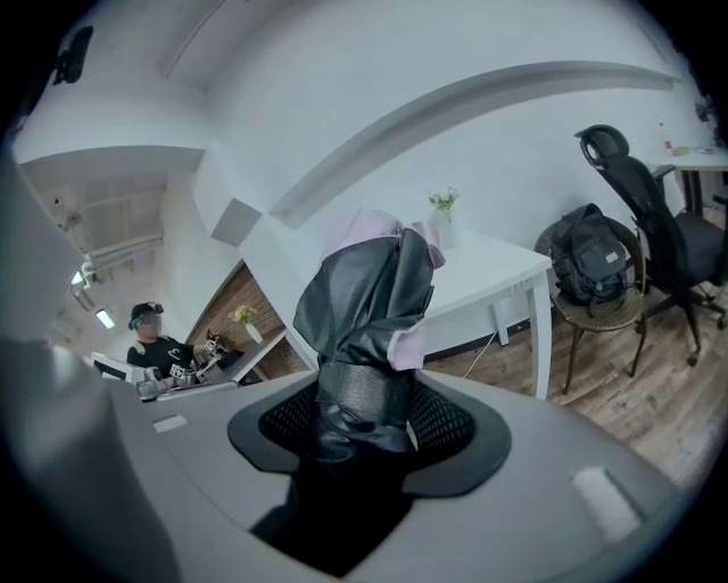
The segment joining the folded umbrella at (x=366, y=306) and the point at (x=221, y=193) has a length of 1222 mm.
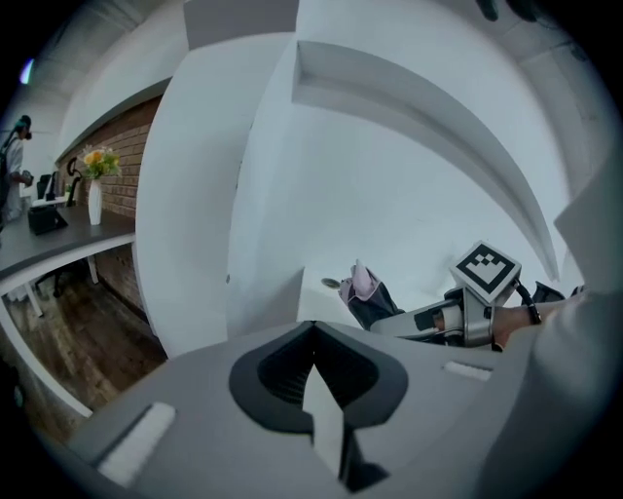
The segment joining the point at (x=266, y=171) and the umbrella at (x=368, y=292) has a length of 418 mm.
